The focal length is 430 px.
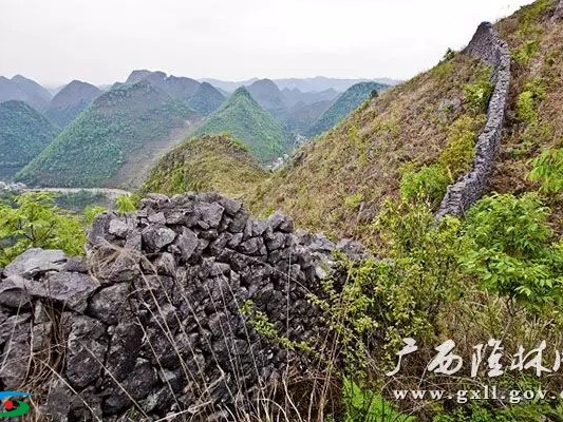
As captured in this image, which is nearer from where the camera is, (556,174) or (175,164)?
(556,174)

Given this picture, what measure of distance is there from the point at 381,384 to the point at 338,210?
29.3 ft

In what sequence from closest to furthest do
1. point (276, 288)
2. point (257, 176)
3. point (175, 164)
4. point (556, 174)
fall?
point (556, 174)
point (276, 288)
point (257, 176)
point (175, 164)

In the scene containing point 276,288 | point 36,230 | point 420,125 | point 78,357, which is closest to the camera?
point 78,357

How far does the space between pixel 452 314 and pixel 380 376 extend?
1.05m

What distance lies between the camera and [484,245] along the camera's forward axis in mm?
2831

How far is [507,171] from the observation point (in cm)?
980

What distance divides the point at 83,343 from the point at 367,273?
212 centimetres

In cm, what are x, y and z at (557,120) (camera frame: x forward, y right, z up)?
(1024, 673, 221)

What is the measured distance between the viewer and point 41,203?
5.28 meters

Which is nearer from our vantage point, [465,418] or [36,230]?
[465,418]

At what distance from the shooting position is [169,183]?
36998mm

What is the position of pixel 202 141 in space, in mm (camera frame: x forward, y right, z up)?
(40043, -7409, 6492)

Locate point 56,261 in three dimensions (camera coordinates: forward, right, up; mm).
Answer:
(3144, -1642, -366)

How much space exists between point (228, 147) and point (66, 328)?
119 feet

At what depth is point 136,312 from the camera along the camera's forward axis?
317 cm

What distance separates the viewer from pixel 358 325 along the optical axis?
111 inches

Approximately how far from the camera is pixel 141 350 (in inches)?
127

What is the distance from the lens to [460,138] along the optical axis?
10779 mm

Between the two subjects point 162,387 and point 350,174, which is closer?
point 162,387

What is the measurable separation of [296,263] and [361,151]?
11.1 metres

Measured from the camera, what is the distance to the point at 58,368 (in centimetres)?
283

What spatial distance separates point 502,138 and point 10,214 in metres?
10.9
